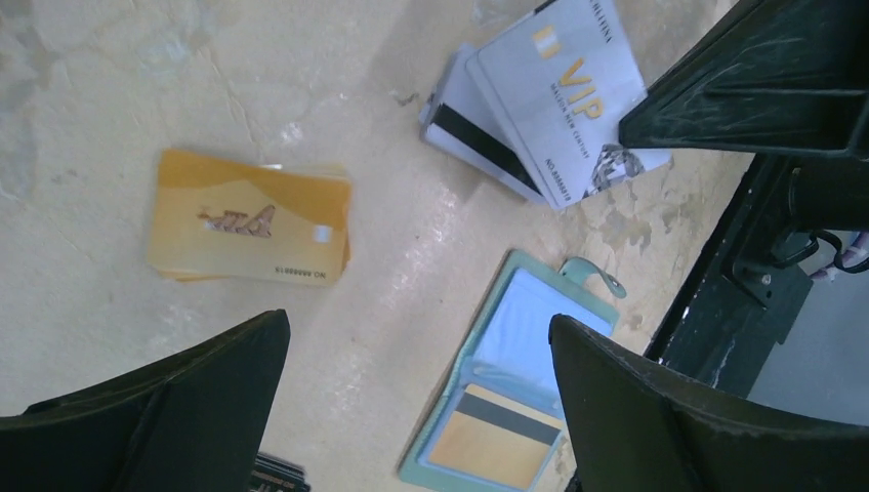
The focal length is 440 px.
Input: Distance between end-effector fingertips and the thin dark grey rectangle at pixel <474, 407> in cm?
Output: 15
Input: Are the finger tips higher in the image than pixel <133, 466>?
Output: yes
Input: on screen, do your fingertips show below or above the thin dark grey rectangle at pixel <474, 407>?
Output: above
